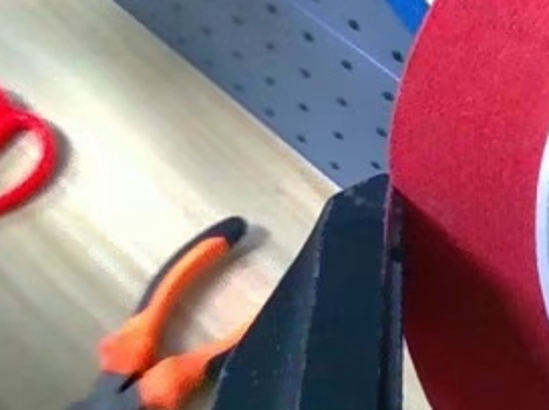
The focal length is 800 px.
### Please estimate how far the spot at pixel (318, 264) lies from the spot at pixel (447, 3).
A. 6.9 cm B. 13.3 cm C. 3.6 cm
C

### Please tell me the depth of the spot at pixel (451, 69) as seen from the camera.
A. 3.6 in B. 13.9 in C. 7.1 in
A

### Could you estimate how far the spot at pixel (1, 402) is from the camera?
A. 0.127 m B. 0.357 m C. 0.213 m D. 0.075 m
B

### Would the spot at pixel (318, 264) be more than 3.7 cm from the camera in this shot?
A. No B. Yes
B

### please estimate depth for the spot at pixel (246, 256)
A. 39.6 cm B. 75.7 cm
A

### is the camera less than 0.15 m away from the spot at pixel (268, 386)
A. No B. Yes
B

